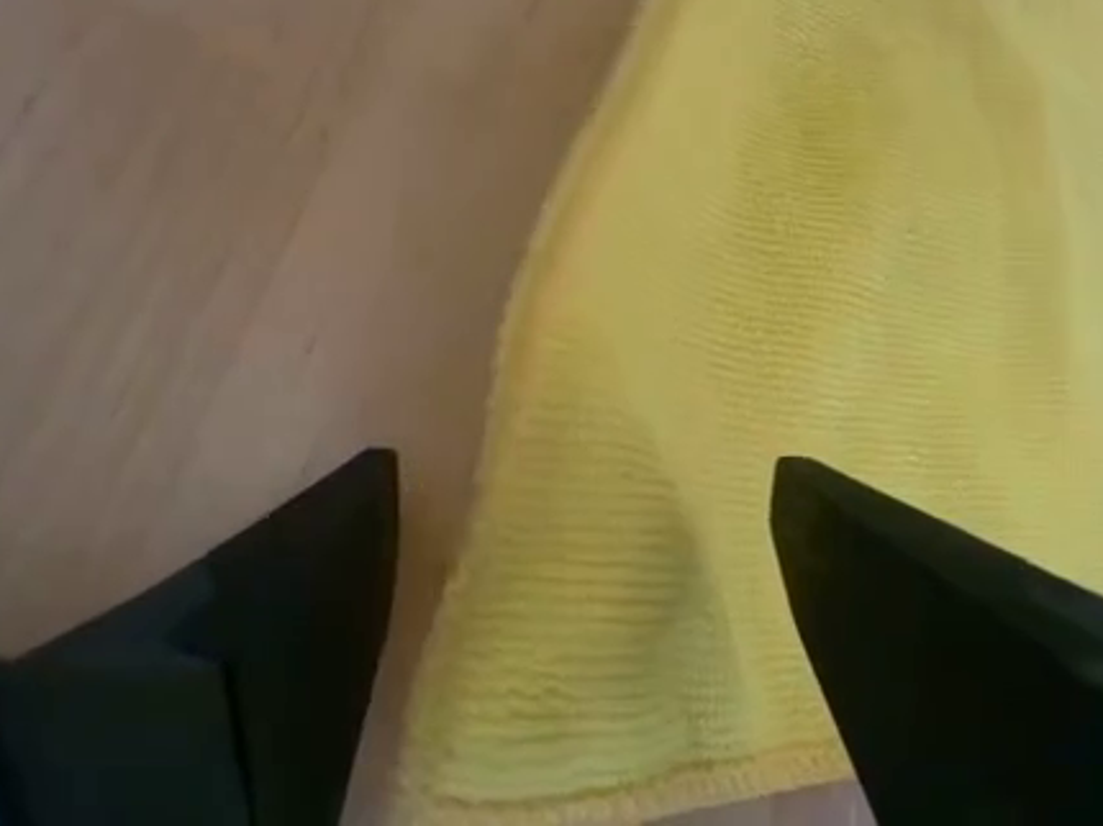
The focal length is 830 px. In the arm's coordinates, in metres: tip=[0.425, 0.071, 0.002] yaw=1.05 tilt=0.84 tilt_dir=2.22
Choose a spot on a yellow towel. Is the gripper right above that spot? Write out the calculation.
Yellow towel: at (934, 257)
Going straight down, the gripper lands at: (569, 516)
Gap right in the picture ~ 0.082 m
Gap up in the picture ~ 0.060 m
Picture right, in the arm's axes = (cos(yaw), sin(yaw)) = (cos(1.05), sin(1.05)) = (0.498, 0.867)
Picture up, in the arm's axes = (-sin(yaw), cos(yaw)) = (-0.867, 0.498)
Move = gap right * picture right + gap up * picture up = 0.082 * (0.498, 0.867) + 0.060 * (-0.867, 0.498) = (-0.011, 0.101) m
New position = tip + move = (0.425, 0.071) + (-0.011, 0.101) = (0.414, 0.172) m
Distance to move = sqrt((-0.011)**2 + 0.101**2) = 0.102 m
Lined up (within 0.02 m)? 0.102 >= 0.02, so no
